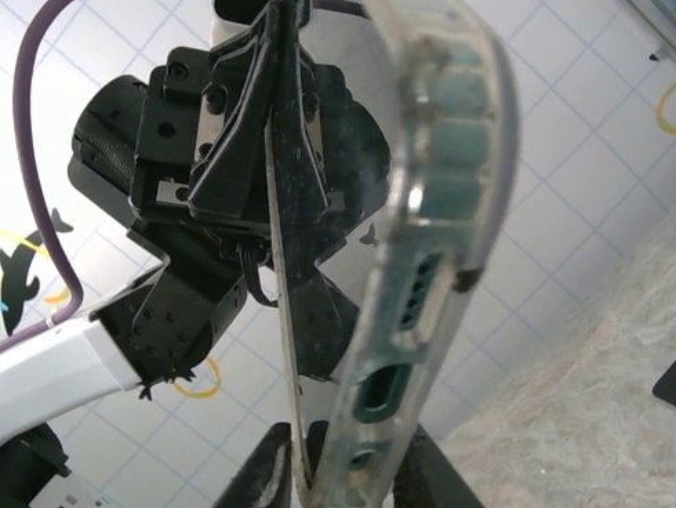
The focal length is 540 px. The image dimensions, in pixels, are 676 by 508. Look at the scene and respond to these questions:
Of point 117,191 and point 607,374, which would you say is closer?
point 117,191

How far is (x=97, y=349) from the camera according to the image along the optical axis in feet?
1.074

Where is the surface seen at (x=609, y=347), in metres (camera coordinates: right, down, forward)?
(0.284, 0.098, 0.564)

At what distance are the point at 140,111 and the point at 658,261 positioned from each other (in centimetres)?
56.9

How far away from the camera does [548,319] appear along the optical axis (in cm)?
74.2

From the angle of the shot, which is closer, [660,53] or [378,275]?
[378,275]

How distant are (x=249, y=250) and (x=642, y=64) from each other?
2.147 feet

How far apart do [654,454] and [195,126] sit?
42.8cm

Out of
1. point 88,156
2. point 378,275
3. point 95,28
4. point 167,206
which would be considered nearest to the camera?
point 378,275

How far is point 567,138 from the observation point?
2.317 feet

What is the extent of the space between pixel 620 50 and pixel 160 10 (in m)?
0.586

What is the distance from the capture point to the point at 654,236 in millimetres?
643

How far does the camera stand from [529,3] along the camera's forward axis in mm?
677

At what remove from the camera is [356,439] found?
0.231 ft

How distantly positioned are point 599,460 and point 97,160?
0.459 metres

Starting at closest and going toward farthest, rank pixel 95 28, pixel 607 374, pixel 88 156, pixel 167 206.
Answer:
pixel 167 206
pixel 88 156
pixel 607 374
pixel 95 28

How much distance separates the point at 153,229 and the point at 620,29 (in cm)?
66.1

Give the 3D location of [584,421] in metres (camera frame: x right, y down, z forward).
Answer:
(0.236, 0.161, 0.516)

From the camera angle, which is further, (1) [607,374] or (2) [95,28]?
(2) [95,28]

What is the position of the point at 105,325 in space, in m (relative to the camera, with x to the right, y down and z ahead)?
(-0.140, 0.043, 0.324)

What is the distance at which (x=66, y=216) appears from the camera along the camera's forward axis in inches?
27.90

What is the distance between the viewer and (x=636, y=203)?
0.721 metres

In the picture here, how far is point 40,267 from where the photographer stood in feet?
2.350
